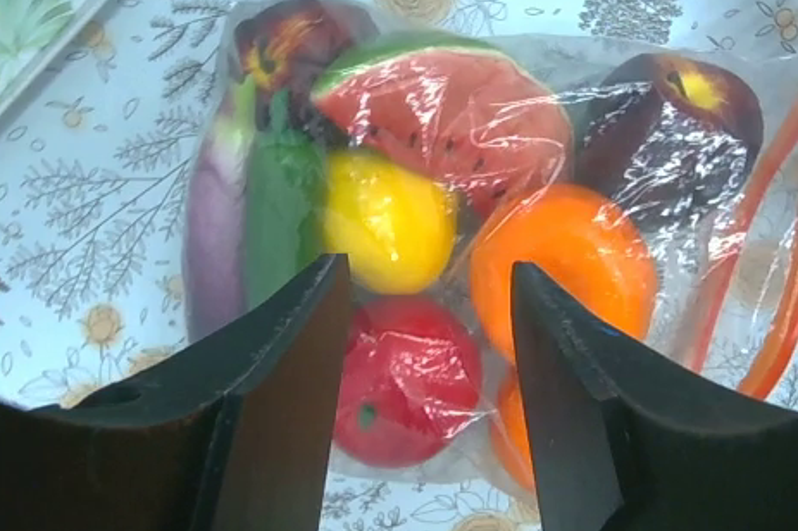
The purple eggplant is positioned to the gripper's left.
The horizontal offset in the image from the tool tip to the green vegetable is 5.6 cm to the left.
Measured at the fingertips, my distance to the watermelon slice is 12.3 cm.
